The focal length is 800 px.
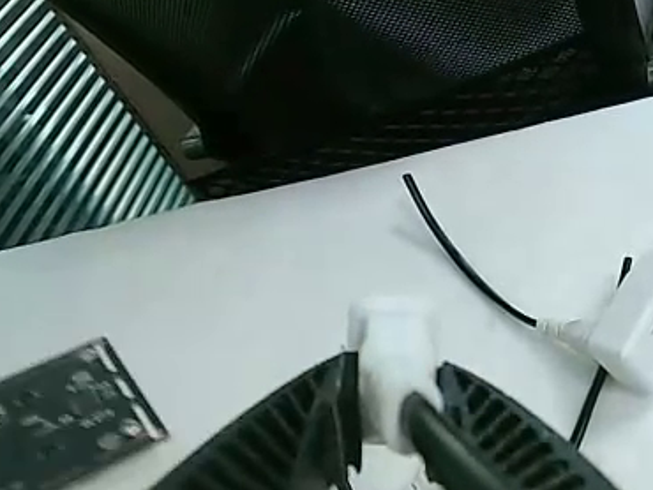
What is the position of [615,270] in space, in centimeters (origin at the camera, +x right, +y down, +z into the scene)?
(13.1, 1.2, 35.5)

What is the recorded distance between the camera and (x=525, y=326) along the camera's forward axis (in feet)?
1.16

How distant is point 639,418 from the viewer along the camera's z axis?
295 millimetres

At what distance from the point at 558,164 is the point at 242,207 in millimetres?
213

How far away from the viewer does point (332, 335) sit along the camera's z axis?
0.41 m

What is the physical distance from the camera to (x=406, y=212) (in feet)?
1.49

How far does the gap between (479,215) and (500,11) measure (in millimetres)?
251

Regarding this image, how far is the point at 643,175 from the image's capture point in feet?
1.28

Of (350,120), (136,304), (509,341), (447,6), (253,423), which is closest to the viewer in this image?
(253,423)

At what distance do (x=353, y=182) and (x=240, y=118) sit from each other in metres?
0.31

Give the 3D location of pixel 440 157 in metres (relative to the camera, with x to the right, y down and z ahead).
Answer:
(0.068, -0.053, 0.478)

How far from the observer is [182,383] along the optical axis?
43.7 centimetres

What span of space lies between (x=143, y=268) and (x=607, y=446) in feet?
1.11

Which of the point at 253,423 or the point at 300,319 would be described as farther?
the point at 300,319

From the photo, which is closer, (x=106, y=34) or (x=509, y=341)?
(x=509, y=341)

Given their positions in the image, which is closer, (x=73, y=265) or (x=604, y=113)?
(x=604, y=113)

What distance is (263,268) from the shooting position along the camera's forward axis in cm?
47.8

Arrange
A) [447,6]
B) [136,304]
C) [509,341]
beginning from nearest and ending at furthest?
[509,341] → [136,304] → [447,6]

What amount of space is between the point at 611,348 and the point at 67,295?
386 millimetres

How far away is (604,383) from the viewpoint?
1.022 feet

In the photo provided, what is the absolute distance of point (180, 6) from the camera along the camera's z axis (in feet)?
2.17

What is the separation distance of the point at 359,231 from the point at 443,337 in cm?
10.9

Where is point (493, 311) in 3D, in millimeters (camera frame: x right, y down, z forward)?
(78, 31, 370)
